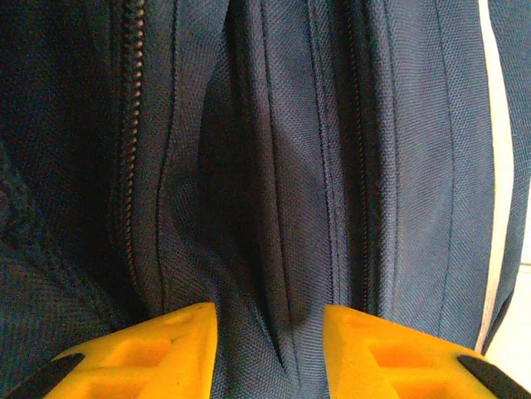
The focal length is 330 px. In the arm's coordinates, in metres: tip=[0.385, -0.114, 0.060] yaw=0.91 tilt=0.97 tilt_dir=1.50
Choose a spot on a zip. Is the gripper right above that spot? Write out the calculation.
Zip: at (129, 125)
Going straight down, the gripper lands at: (268, 321)
Error right in the picture: about -0.039 m
Error up in the picture: about 0.049 m
Picture right, in the arm's axes = (cos(yaw), sin(yaw)) = (cos(0.91), sin(0.91)) = (0.614, 0.790)
Picture up, in the arm's axes = (-sin(yaw), cos(yaw)) = (-0.790, 0.614)
Move = error right * picture right + error up * picture up = -0.039 * (0.614, 0.790) + 0.049 * (-0.790, 0.614) = (-0.063, -0.001) m
New position = tip + move = (0.385, -0.114) + (-0.063, -0.001) = (0.322, -0.115) m
Length of the move = sqrt((-0.063)^2 + (-0.001)^2) = 0.063 m
Lined up (within 0.02 m)? 0.063 >= 0.02, so no
